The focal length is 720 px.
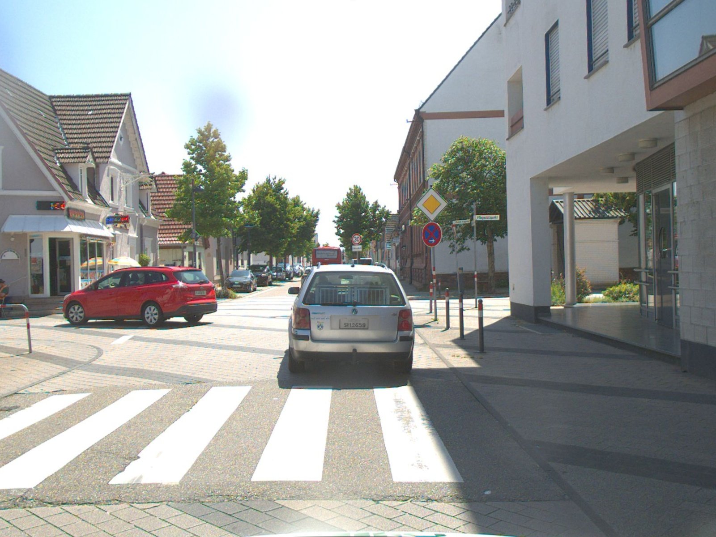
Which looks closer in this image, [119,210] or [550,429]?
[550,429]

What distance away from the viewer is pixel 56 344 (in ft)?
48.9

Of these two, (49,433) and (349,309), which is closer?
(49,433)

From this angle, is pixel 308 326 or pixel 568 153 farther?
pixel 568 153

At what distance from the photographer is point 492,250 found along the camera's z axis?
33.5 m

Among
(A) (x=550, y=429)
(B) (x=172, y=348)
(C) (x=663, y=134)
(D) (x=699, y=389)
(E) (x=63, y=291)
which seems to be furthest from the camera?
(E) (x=63, y=291)

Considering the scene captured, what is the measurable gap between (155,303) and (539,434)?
13528 mm

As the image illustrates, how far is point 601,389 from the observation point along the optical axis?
26.7 ft

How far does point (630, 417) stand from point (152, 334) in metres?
11.9

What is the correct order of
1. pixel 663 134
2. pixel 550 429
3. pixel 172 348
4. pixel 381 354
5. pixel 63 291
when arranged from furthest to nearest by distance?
pixel 63 291 → pixel 172 348 → pixel 663 134 → pixel 381 354 → pixel 550 429

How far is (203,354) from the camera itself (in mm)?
12244

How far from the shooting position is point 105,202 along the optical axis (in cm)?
3082

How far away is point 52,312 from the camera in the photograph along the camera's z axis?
85.4ft

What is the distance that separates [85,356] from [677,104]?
33.7 ft

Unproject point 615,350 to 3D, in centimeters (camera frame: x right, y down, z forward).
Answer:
(399, 121, 1125)

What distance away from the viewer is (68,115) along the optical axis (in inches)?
1285

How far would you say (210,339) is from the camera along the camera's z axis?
14552 mm

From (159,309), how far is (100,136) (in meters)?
16.1

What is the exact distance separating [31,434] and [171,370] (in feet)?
12.2

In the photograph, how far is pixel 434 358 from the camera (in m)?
11.2

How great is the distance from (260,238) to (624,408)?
56.3 m

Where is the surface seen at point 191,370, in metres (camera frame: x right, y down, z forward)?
(-2.40, 1.40, 10.43)

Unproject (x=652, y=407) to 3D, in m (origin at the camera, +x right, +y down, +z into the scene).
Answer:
(2.87, 1.29, 7.08)
